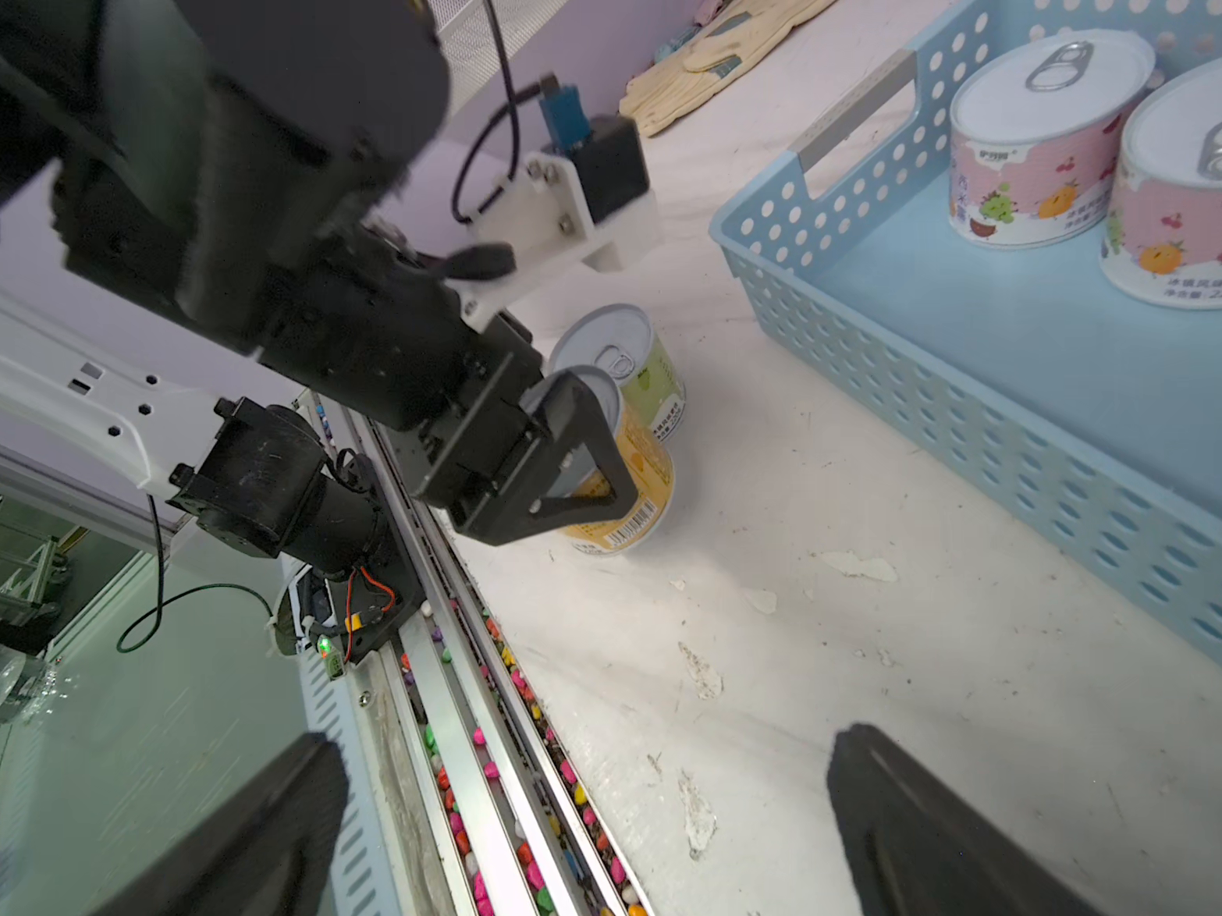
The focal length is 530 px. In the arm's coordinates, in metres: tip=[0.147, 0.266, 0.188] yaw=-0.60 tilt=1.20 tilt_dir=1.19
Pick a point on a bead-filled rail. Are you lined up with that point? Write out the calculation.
Bead-filled rail: at (490, 731)
Spot straight below the gripper: (789, 843)
Offset right in the picture ≈ -0.157 m
Offset up in the picture ≈ 0.056 m
Picture right, in the arm's axes = (cos(yaw), sin(yaw)) = (cos(-0.60), sin(-0.60)) = (0.825, -0.565)
Picture up, in the arm's axes = (-sin(yaw), cos(yaw)) = (0.565, 0.825)
Move = offset right * picture right + offset up * picture up = -0.157 * (0.825, -0.565) + 0.056 * (0.565, 0.825) = (-0.098, 0.135) m
Target = tip + move = (0.147, 0.266) + (-0.098, 0.135) = (0.049, 0.401) m
Length of the move = sqrt((-0.098)^2 + 0.135^2) = 0.167 m
Lined up (within 0.02 m)? 0.167 >= 0.02, so no
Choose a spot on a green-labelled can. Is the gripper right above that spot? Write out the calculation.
Green-labelled can: at (619, 341)
Spot straight below the gripper: (789, 843)
Offset right in the picture ≈ -0.032 m
Offset up in the picture ≈ 0.238 m
Picture right, in the arm's axes = (cos(yaw), sin(yaw)) = (cos(-0.60), sin(-0.60)) = (0.825, -0.565)
Picture up, in the arm's axes = (-sin(yaw), cos(yaw)) = (0.565, 0.825)
Move = offset right * picture right + offset up * picture up = -0.032 * (0.825, -0.565) + 0.238 * (0.565, 0.825) = (0.108, 0.214) m
Target = tip + move = (0.147, 0.266) + (0.108, 0.214) = (0.255, 0.480) m
Length of the move = sqrt(0.108^2 + 0.214^2) = 0.240 m
Lined up (within 0.02 m)? 0.240 >= 0.02, so no
